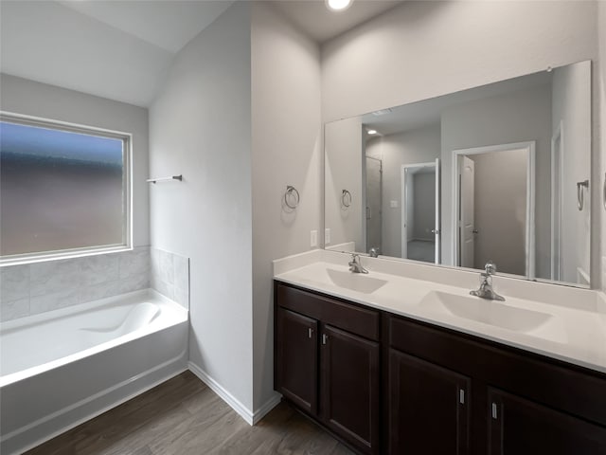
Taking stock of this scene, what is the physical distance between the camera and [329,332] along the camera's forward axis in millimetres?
1475

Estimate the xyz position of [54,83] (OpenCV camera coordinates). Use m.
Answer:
(-2.14, -1.23, 2.22)

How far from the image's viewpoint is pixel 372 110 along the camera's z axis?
1.84m

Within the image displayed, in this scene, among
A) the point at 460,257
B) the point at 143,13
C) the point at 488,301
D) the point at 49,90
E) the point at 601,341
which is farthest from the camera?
the point at 49,90

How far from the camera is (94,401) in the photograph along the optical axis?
5.64ft

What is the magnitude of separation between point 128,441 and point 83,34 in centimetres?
283

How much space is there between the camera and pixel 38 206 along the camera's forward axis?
230cm

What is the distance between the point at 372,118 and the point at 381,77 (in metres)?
0.27

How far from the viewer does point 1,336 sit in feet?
6.41

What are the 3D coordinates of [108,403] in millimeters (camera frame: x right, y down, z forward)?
(-1348, 1216, 1784)

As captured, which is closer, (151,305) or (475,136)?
(475,136)

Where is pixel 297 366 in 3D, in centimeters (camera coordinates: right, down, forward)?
(-3, 88, 164)

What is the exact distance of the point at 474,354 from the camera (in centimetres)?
100

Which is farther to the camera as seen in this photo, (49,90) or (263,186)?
(49,90)

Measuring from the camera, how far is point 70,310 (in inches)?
92.8

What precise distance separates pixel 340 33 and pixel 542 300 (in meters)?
2.15

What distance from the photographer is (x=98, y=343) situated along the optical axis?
7.62 ft

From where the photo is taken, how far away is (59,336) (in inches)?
86.5

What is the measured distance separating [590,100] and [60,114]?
3648mm

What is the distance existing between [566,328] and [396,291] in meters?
0.68

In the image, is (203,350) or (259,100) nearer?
(259,100)

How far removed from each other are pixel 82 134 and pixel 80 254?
1.18 m

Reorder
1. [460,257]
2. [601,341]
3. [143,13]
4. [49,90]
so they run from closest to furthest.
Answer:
[601,341], [460,257], [143,13], [49,90]
